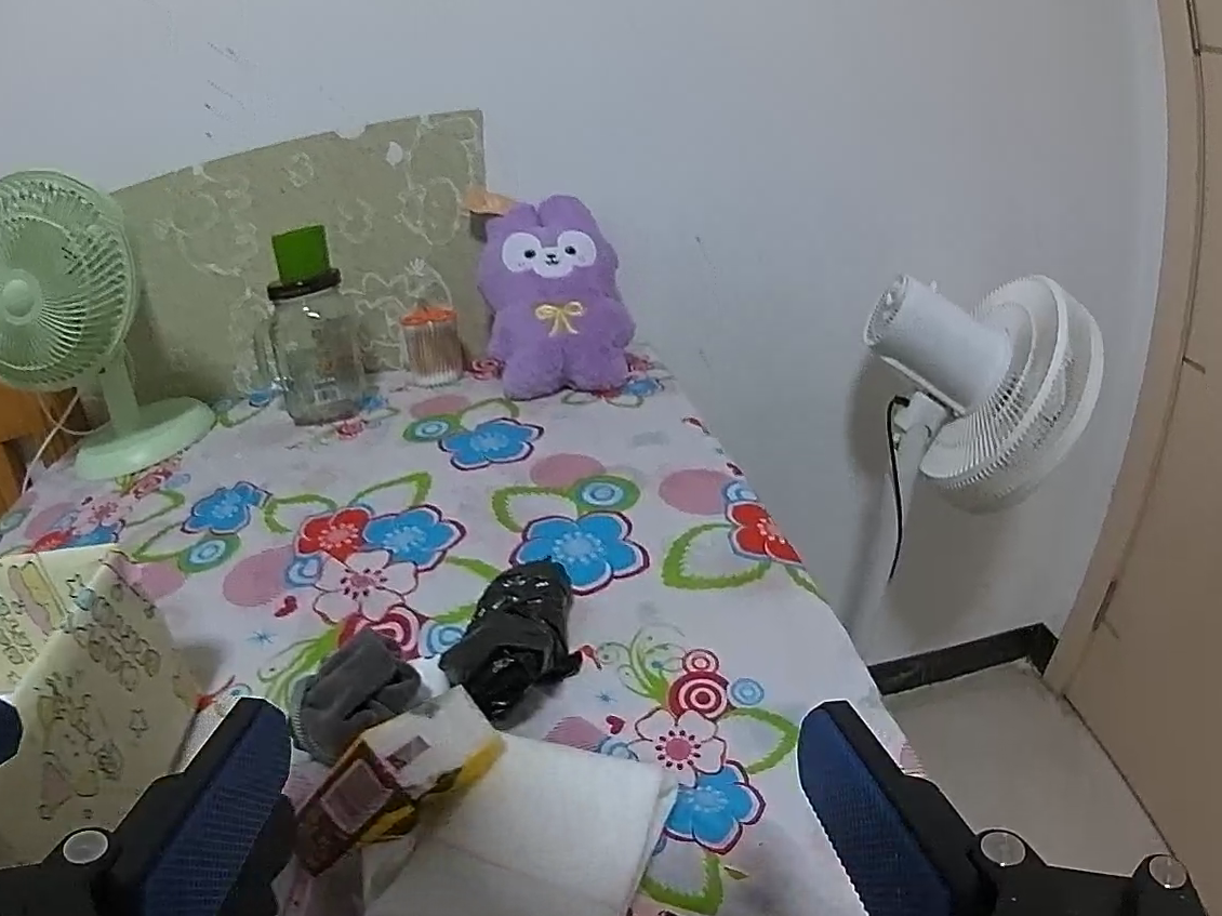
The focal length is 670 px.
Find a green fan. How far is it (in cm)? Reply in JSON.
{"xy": [40, 262], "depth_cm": 41.7}
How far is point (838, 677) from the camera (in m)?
0.28
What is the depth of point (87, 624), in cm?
21.8
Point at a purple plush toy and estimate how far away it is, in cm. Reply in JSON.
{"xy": [562, 326], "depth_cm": 58.7}
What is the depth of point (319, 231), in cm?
54.5
